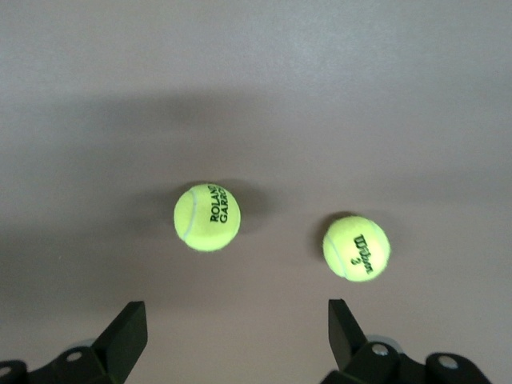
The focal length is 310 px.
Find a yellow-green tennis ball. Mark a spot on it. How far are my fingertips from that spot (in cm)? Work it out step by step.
Where the fingertips would meet: at (237, 306), depth ≈ 16.4 cm
Yellow-green tennis ball: at (206, 211), depth ≈ 28.7 cm
Ahead = object depth - fingertip depth = 28.7 - 16.4 = 12.3 cm
Right of the fingertips ≈ -3.6 cm
Down from the fingertips ≈ -4.3 cm
Total distance = √(ahead² + right² + down²) = √(12.3² + (-3.6)² + (-4.3)²) = 13.5 cm
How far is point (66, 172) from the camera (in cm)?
33.2
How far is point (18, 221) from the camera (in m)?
0.351
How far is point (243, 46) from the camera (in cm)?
29.3
